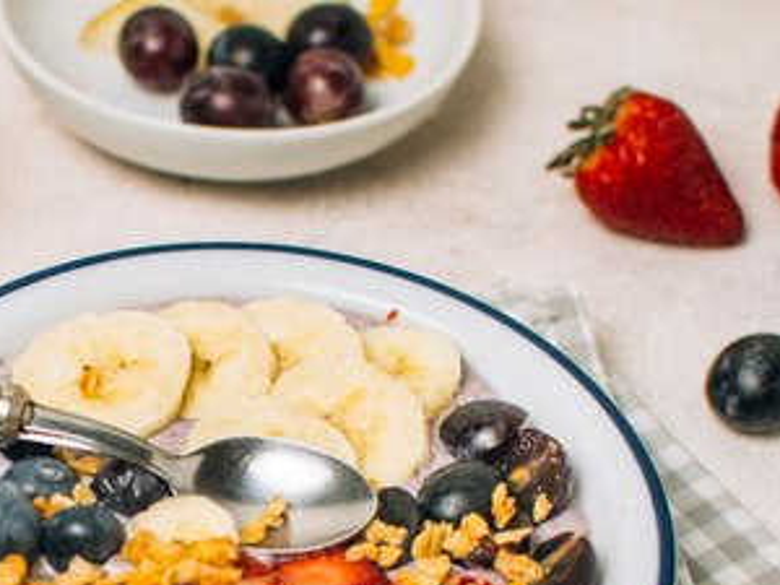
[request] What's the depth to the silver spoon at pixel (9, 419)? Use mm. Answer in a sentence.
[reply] The silver spoon at pixel (9, 419) lies at roughly 507 millimeters from the camera.
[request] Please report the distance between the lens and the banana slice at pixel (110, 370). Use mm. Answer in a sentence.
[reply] Seen from the camera, the banana slice at pixel (110, 370) lies at a depth of 533 millimeters.
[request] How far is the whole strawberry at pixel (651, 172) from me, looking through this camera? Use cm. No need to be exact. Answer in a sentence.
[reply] The whole strawberry at pixel (651, 172) sits 63 centimeters from the camera.
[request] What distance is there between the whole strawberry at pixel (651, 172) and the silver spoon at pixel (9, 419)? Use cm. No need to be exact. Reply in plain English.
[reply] Straight-line distance, the whole strawberry at pixel (651, 172) to the silver spoon at pixel (9, 419): 22 centimeters.
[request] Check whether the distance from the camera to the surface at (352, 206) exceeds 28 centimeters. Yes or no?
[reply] Yes
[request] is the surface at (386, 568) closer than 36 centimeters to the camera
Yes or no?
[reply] No
